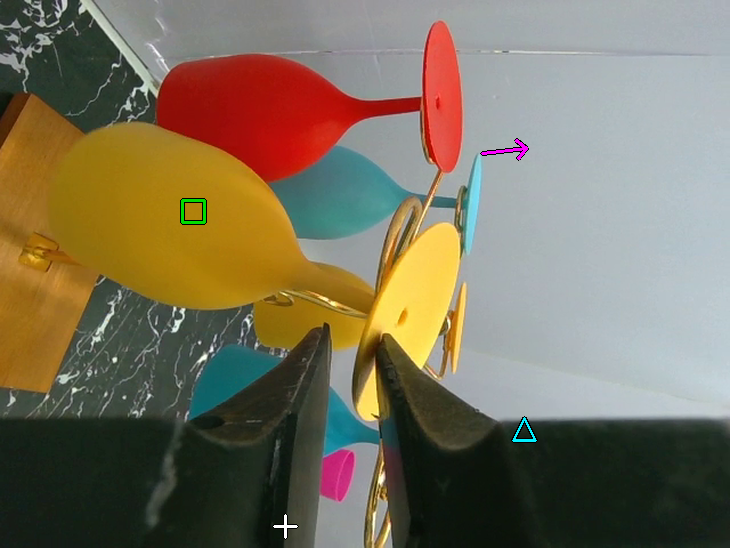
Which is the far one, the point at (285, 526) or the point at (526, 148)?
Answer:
The point at (526, 148)
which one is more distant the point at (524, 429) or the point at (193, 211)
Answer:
The point at (193, 211)
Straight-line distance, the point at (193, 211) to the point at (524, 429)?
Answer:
Around 15.6 cm
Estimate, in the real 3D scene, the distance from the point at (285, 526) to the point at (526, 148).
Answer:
Around 46.4 cm
